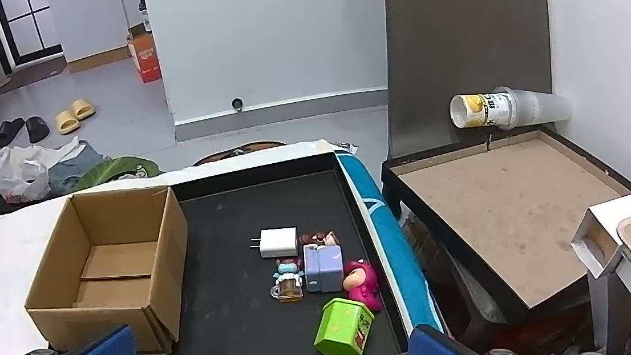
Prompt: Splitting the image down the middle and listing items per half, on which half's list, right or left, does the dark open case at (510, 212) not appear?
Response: Left.

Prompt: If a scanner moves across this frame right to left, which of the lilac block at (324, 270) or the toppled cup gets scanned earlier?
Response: The toppled cup.

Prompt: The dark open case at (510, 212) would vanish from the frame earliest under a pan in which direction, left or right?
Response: Left.

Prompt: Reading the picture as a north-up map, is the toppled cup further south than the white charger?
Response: No.

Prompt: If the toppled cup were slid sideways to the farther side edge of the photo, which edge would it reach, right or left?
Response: Left.

